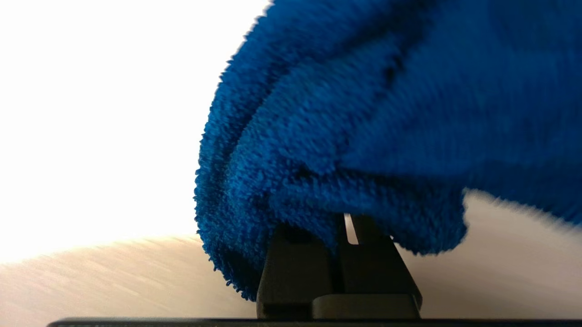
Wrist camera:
The distance between the lens and the surface at column 98, row 182 is 5.8 in.
